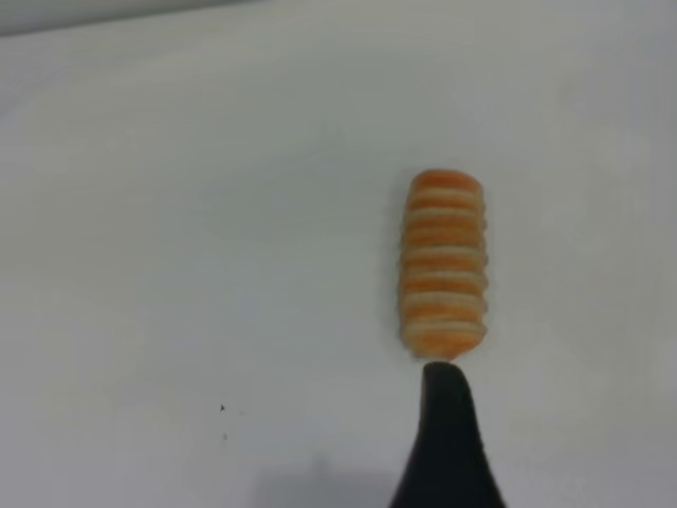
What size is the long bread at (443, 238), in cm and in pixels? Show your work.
Real size ≈ 14.8 cm
Endpoints: (443, 169), (443, 360)
Size in the image = 360 - 169 = 191 px
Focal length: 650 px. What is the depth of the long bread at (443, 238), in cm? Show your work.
Distance from the camera = focal length × real size / size in the image = 650 × 14.8 / 191 = 50.4 cm
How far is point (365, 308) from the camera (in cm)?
50.3
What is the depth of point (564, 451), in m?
0.46
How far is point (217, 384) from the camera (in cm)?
48.7
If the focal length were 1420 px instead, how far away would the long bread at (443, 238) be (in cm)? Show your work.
Distance from the camera = focal length × real size / size in the image = 1420 × 14.8 / 191 = 110.0 cm
